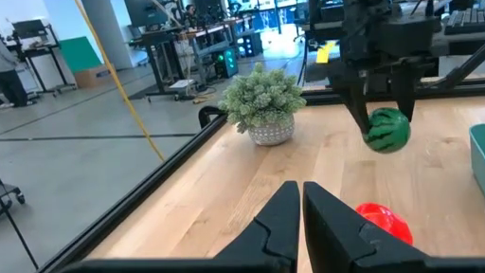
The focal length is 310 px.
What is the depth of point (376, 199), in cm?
40.0
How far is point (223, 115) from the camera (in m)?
0.758
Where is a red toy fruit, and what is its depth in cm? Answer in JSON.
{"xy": [373, 211], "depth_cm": 30.7}
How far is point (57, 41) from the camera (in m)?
5.269
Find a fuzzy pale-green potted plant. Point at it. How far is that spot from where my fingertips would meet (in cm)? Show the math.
Where the fingertips would meet: pixel (302, 197), depth ≈ 11.0 cm
Fuzzy pale-green potted plant: pixel (260, 103), depth ≈ 52.2 cm
Forward = object depth - fingertip depth = 52.2 - 11.0 = 41.2 cm
Right of the fingertips ≈ -3.4 cm
Down from the fingertips ≈ -8.8 cm
Distance = √(forward² + right² + down²) = √(41.2² + (-3.4)² + (-8.8)²) = 42.3 cm
